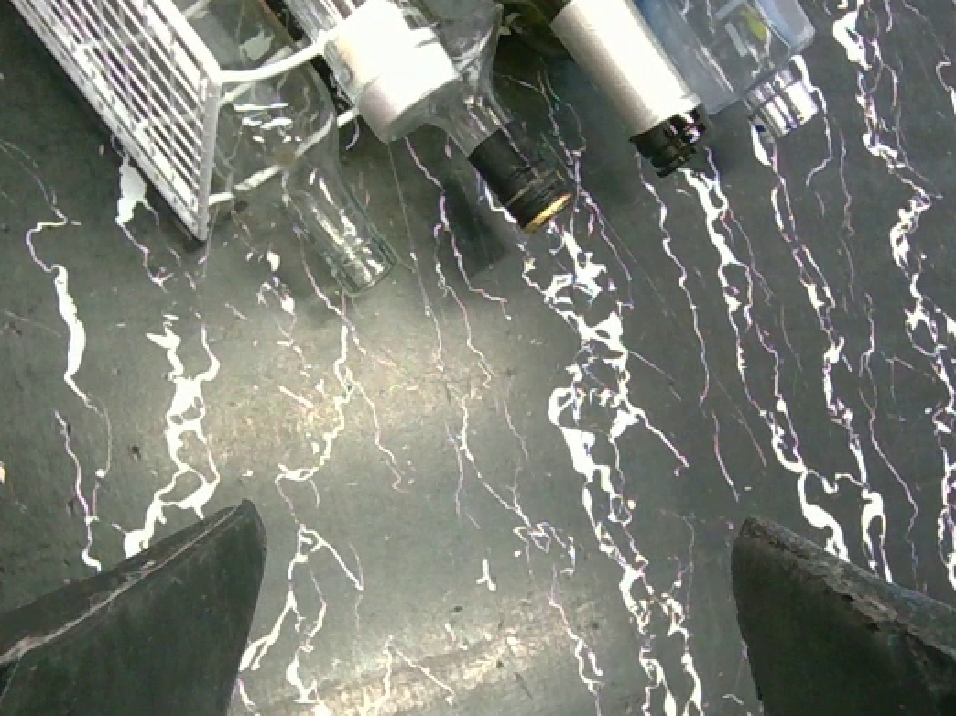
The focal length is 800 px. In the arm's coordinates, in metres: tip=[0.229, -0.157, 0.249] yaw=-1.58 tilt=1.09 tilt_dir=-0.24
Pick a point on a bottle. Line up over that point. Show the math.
Bottle: pixel (629, 68)
Where the gripper would land: (295, 538)
Gap right in the picture ≈ 0.088 m
Gap up in the picture ≈ 0.168 m
Picture right, in the arm's axes = (cos(yaw), sin(yaw)) = (cos(-1.58), sin(-1.58)) = (-0.009, -1.000)
Picture up, in the arm's axes = (-sin(yaw), cos(yaw)) = (1.000, -0.009)
Move = gap right × picture right + gap up × picture up = 0.088 × (-0.009, -1.000) + 0.168 × (1.000, -0.009) = (0.167, -0.090) m
Target = tip + move = (0.229, -0.157) + (0.167, -0.090) = (0.396, -0.247) m
Length of the move = √(0.167² + (-0.090)²) = 0.190 m
Already lined up (within 0.02 m)? 0.190 ≥ 0.02, so no
